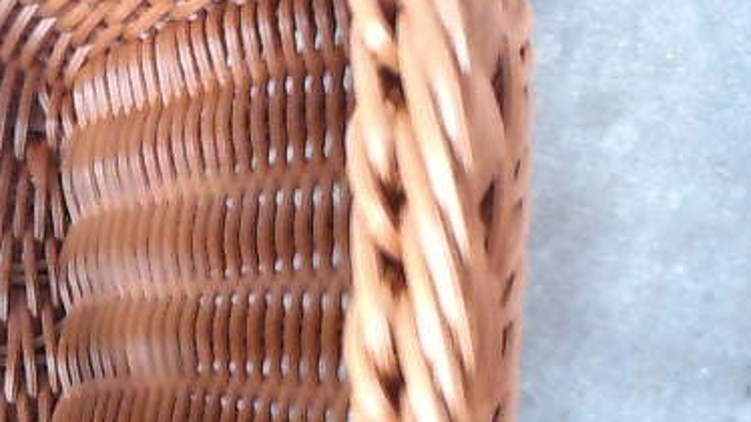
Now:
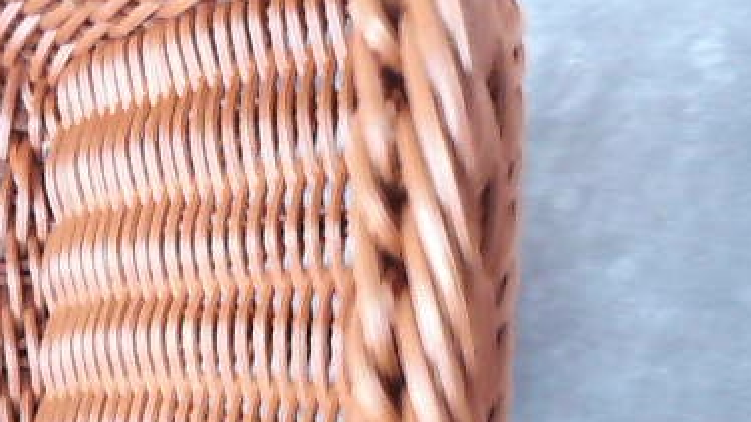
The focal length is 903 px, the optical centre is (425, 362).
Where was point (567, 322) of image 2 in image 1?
[553, 215]
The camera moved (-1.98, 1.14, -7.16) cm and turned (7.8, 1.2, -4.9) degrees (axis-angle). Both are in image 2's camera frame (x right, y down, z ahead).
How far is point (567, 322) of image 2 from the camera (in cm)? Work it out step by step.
In image 1: (553, 215)
Lens distortion: small
Corrected for the turn = (553, 215) rotated by (-7.8, -1.2, 4.9) degrees = (539, 350)
Disparity in x = 539 - 567 = -28 px
Pixels from centre = 539 - 425 = 114 px
Depth = (focal length * move right - pixels from centre * move ahead) / disparity = (903 * (-1.98) - 114 * (-7.16)) / (-28) = (-1787.94 - (-816.24)) / (-28) = -971.7 / (-28) = 34.7 cm
